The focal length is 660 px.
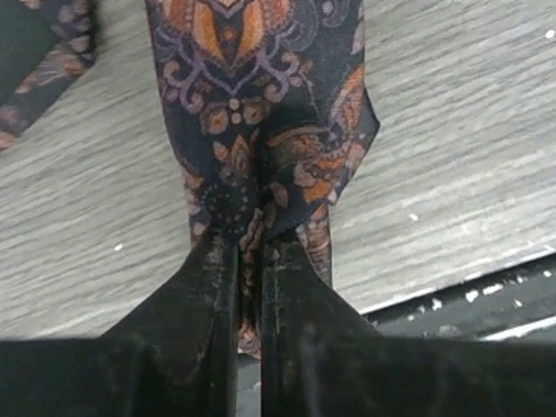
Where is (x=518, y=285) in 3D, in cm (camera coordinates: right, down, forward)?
(6.3, 2.0, 17.6)

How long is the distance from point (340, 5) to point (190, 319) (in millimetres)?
63

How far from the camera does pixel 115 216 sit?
16.6 cm

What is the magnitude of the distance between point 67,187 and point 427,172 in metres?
0.09

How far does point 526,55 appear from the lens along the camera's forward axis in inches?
5.53

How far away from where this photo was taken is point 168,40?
0.11 metres

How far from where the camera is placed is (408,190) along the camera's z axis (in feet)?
0.53

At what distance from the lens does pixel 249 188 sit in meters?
0.13

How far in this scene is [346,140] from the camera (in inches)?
5.08

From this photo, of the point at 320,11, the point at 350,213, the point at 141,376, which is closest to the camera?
the point at 141,376

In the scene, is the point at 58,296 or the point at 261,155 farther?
the point at 58,296

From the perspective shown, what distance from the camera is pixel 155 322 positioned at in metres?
0.09

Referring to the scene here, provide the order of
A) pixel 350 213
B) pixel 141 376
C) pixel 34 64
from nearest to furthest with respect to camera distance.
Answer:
pixel 141 376
pixel 34 64
pixel 350 213

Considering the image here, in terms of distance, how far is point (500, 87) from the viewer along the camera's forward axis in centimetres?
14.5

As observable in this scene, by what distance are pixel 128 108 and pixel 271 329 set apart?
0.264ft

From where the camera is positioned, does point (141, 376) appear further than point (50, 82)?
No

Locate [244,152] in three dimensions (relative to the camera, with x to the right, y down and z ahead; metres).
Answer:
(-0.006, -0.011, 0.124)

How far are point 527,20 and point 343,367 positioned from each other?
12.3 centimetres

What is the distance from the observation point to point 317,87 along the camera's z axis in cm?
12.2

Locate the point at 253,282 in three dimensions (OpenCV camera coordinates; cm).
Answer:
(-0.4, 1.2, 11.1)

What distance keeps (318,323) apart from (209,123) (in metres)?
0.05

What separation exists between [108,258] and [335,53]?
0.09 metres
